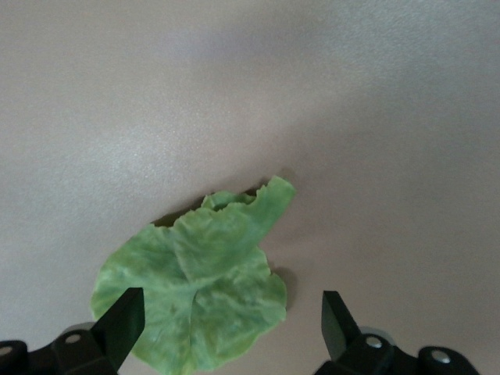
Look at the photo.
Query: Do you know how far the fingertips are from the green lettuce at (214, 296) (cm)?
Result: 2.5 cm
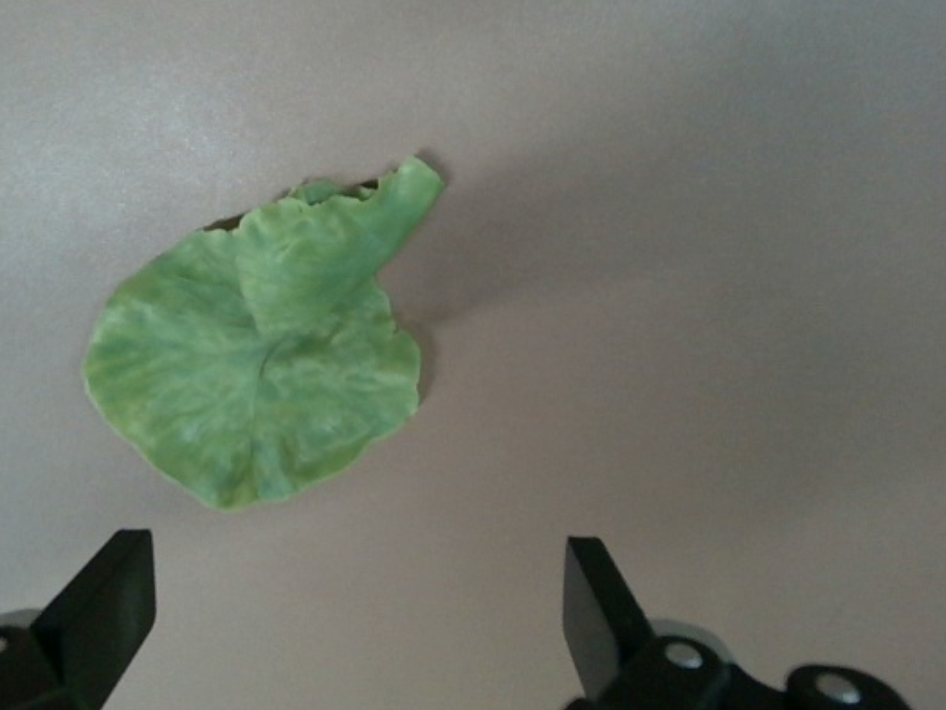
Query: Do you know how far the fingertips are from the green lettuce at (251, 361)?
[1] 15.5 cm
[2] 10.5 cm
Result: [2] 10.5 cm
